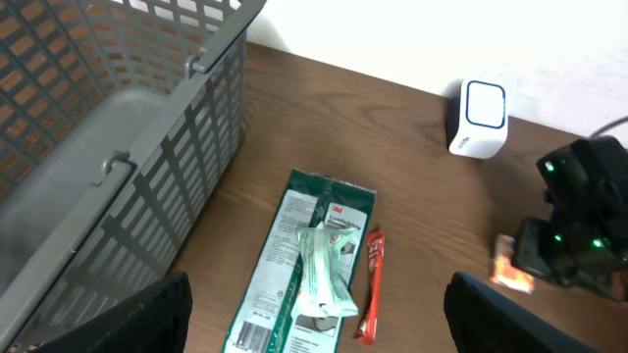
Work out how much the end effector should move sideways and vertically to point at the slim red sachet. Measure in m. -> Right: 0.063 m, down: 0.283 m.
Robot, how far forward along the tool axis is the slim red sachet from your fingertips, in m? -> 0.201 m.
